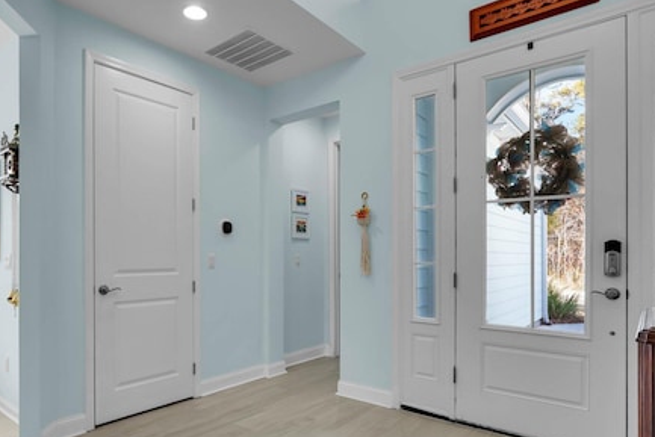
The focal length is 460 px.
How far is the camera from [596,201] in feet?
8.81

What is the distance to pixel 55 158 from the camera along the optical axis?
257 cm

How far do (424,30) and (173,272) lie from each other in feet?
7.98

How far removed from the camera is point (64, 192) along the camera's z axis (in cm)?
262

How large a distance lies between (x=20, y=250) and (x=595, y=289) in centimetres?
317

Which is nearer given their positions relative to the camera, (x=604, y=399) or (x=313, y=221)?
(x=604, y=399)

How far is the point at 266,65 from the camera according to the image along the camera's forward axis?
12.2 feet

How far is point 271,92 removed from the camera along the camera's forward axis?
13.6 feet

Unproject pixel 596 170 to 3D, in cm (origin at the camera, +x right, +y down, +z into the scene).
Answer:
(144, -25, 269)

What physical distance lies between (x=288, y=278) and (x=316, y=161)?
1331 millimetres

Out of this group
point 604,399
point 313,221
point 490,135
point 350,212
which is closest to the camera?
point 604,399

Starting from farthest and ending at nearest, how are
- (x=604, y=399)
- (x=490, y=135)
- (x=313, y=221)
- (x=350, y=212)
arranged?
(x=313, y=221)
(x=350, y=212)
(x=490, y=135)
(x=604, y=399)

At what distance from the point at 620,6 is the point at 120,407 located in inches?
147

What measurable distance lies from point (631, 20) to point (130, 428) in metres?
3.66

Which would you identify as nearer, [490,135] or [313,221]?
[490,135]

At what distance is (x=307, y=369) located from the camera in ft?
13.9

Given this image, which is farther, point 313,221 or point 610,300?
point 313,221

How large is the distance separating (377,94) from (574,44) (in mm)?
1213

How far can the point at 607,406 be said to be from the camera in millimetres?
2549

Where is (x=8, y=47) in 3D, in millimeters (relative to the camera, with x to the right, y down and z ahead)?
(-2380, -1270, 3266)

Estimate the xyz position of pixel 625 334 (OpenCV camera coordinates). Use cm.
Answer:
(155, 62, 255)

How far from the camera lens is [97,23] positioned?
9.46 ft

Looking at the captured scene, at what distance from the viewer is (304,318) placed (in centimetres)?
468
